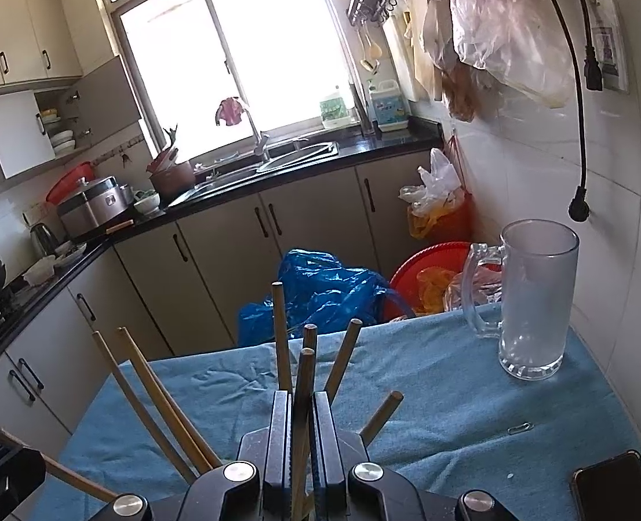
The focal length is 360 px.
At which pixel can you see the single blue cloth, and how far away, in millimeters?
(446, 407), 322 millimeters

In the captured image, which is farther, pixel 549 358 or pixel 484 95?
pixel 484 95

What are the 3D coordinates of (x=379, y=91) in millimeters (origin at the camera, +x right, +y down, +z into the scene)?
(278, -787, 1499)

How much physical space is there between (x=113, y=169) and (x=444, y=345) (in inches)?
79.27

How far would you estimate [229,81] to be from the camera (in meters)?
1.687

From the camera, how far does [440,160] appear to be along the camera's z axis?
1.003 meters

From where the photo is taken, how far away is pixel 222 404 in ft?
1.325

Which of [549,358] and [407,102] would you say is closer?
[549,358]

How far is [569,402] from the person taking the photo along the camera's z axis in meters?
0.273

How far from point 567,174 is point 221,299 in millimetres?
1377

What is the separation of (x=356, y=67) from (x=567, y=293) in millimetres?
1579

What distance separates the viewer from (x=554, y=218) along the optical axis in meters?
0.560

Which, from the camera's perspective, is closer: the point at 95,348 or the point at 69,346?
the point at 69,346

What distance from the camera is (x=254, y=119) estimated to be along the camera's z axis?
5.727 ft

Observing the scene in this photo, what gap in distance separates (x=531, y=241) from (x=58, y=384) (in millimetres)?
1319

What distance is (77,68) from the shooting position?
57.55 inches

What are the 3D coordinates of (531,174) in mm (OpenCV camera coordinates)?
(425, -185, 613)

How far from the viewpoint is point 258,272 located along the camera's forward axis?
1.449m
